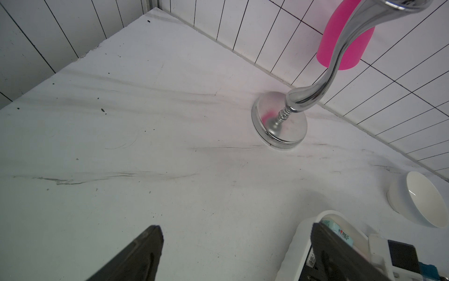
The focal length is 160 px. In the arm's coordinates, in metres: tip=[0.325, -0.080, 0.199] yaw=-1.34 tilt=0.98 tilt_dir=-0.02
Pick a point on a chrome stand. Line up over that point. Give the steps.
Chrome stand: at (279, 121)
Going straight down, the gripper lands at: (192, 227)
Offset right in the image: about 0.178 m
Offset up in the image: about 0.208 m
Image right, in the arm's axes = (cos(yaw), sin(yaw)) = (cos(-1.34), sin(-1.34)) = (0.229, -0.973)
Image up, in the arm's axes = (-sin(yaw), cos(yaw)) = (0.973, 0.229)
Move = offset right * image right + offset up * image up = 0.178 * (0.229, -0.973) + 0.208 * (0.973, 0.229) = (0.243, -0.126) m
Target = tip + move = (0.325, -0.080) + (0.243, -0.126) = (0.568, -0.206) m
Distance to move = sqrt(0.243^2 + (-0.126)^2) = 0.274 m
Lined up to begin with (within 0.02 m)? 0.274 >= 0.02, so no
